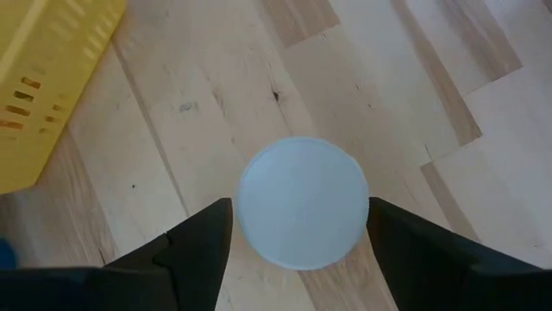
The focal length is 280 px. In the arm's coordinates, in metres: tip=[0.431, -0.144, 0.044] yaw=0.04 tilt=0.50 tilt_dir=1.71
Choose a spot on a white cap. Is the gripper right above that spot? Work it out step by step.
White cap: pixel (302, 203)
Where the gripper would land: (303, 207)
Gap right in the image ≈ -0.001 m
Gap up in the image ≈ 0.002 m
Image right, in the arm's axes = (cos(yaw), sin(yaw)) = (cos(0.04), sin(0.04)) = (0.999, 0.040)
Image up, in the arm's axes = (-sin(yaw), cos(yaw)) = (-0.040, 0.999)
Move = gap right · image right + gap up · image up = -0.001 · (0.999, 0.040) + 0.002 · (-0.040, 0.999) = (-0.001, 0.002) m
Goal = tip + move = (0.431, -0.144) + (-0.001, 0.002) = (0.430, -0.142) m
Distance to move = √((-0.001)² + 0.002²) = 0.002 m
Lined up (within 0.02 m)? 0.002 < 0.02, so yes
